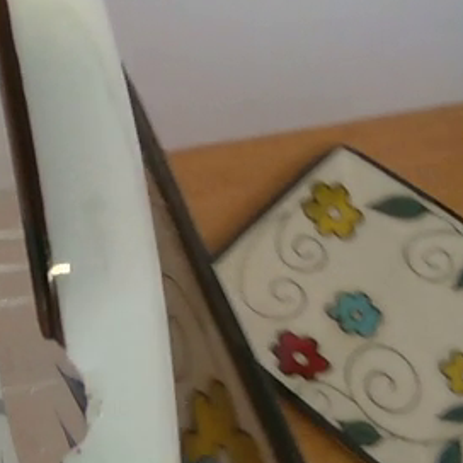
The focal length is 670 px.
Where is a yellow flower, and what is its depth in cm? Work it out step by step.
Pixel: (329, 208)
Endpoints: (313, 187), (352, 234)
Span in the image = √((352 − 313)² + (234 − 187)²) = 61 px
Physical span ≈ 4.6 cm
Distance from the camera = focal length × physical span / span in the image = 670 × 4.6 / 61 = 50.5 cm
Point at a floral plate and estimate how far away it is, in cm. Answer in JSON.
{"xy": [409, 331], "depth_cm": 45.0}
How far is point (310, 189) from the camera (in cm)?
50.5
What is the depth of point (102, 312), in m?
0.07
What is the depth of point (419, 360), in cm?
43.7
